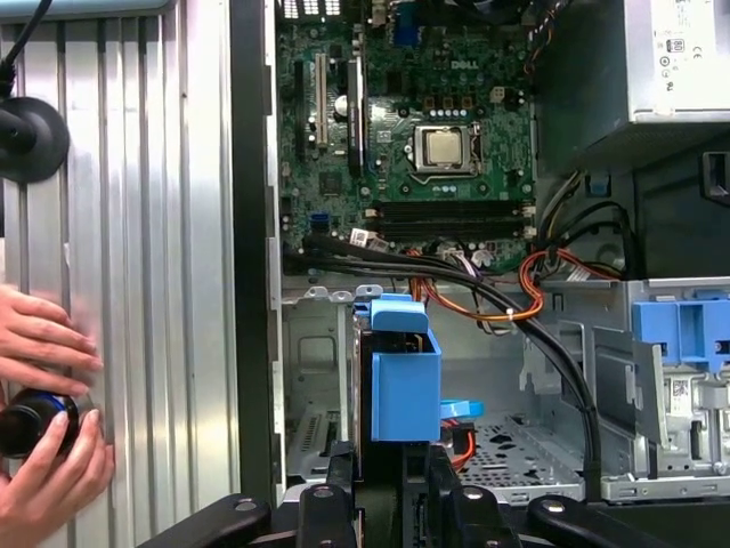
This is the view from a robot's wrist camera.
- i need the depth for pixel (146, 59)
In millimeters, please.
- The camera is 443 millimetres from pixel (146, 59).
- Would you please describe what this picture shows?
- A black gripper holds a blue plastic part over an open desktop computer case with a green Dell motherboard and cables, while a person's hands hold a dark round object on a ridged metal surface at the left.
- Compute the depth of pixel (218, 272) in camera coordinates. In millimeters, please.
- That's 441 millimetres.
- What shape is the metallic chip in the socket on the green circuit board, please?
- Roughly square
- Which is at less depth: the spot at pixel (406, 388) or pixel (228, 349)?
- The spot at pixel (406, 388), it seems.
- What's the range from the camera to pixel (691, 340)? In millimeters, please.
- That's 286 millimetres.
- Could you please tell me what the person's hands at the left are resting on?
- The hands are resting on a ridged, silvery metal surface.
